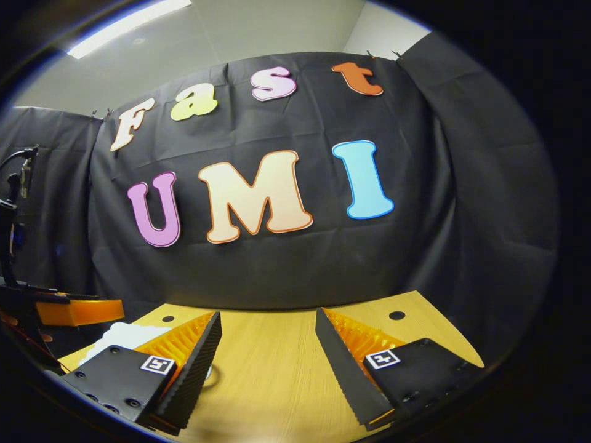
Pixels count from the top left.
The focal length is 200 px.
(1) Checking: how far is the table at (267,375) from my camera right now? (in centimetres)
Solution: 33.4cm
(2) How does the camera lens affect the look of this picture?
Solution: The wide-angle lens makes the view look curved and leaves the corners dark.
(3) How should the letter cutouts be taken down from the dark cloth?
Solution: Hold each one by its edges and peel it off slowly so that it doesn't bend or tear.
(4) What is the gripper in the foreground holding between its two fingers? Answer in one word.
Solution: Nothing
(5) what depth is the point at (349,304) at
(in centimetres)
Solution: 65.6cm
